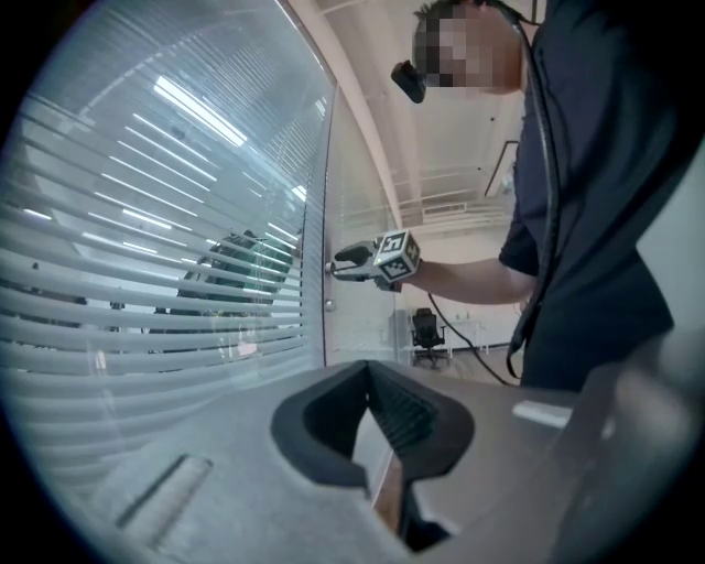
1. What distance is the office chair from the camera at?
9.9 feet
